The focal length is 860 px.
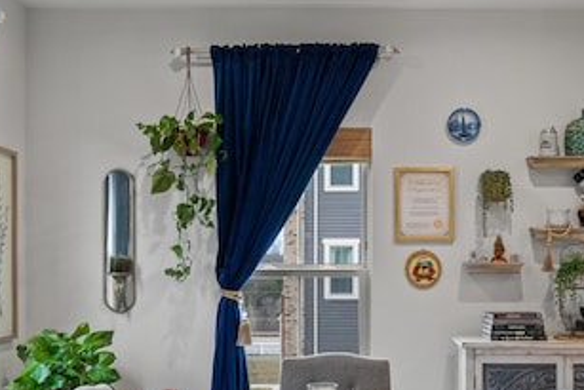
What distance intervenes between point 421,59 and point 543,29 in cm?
67

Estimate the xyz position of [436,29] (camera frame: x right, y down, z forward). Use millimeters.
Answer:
(769, -870, 4618)

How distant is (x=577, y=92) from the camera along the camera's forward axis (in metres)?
4.56

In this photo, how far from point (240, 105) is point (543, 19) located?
167 centimetres

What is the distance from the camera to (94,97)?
4.68m

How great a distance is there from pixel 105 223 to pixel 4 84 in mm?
841

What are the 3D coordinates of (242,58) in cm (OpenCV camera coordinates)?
(-25, -70, 456)

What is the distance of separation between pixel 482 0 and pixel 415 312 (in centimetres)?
164

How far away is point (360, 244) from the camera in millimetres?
4653

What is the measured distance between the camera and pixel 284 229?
469 cm

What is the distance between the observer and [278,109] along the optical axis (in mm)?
4519

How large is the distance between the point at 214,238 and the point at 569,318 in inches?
75.1

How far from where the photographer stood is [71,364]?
4.03 meters

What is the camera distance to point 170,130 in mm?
4422

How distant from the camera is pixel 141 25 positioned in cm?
470

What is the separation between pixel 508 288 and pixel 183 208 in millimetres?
1751

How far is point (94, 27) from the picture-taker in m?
4.72

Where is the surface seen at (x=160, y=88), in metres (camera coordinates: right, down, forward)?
(-0.69, -0.55, 4.66)
